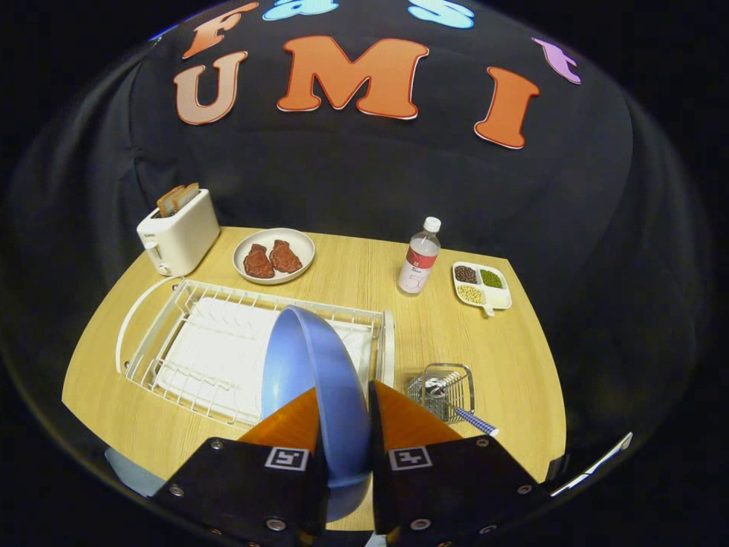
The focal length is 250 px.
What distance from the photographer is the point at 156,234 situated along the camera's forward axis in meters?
0.355

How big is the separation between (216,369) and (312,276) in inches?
11.28

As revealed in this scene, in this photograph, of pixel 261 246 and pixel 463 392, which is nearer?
pixel 463 392

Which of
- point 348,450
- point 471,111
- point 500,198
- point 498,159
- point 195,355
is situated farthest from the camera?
point 500,198

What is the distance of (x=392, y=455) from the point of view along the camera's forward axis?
2.38 inches

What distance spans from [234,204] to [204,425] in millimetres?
670

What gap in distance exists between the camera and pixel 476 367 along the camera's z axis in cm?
38.9

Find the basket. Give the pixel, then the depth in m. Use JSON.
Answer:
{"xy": [456, 380], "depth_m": 0.313}

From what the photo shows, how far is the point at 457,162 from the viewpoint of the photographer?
0.528 meters

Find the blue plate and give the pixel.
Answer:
[312, 380]

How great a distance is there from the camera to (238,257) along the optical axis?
51.0 centimetres

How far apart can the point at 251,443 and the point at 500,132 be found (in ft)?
2.336

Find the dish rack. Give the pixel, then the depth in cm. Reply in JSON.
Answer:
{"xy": [190, 346], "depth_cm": 34.2}

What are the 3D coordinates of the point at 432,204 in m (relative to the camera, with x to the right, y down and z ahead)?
(0.182, -0.210, 0.623)

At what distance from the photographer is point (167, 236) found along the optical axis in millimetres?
369

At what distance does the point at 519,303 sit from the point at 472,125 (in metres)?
0.500

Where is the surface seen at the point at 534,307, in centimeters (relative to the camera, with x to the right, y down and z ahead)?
(71.1, 15.1, 85.6)

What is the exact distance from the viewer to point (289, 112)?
45.1cm

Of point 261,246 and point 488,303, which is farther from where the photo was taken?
point 261,246

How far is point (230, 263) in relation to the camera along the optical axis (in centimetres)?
51.4
